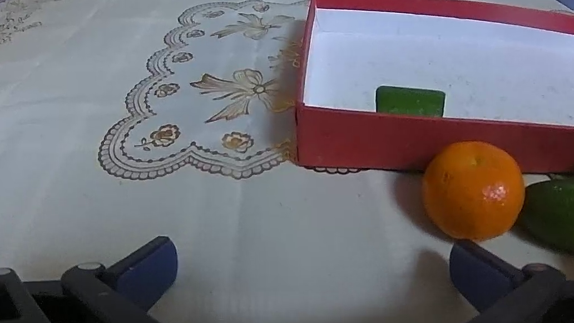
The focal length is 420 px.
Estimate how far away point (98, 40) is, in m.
0.351
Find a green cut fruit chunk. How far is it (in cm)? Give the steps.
Position in the image: (398, 101)
Endpoints: (375, 98), (443, 104)
Size in pixels = √((443 − 375)² + (104 − 98)²) = 68 px
Real size ≈ 3.4 cm
Distance = focal length × real size / size in pixels = 420 × 3.4 / 68 = 21.0 cm
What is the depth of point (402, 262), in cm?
15.9
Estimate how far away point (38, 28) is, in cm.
39.6
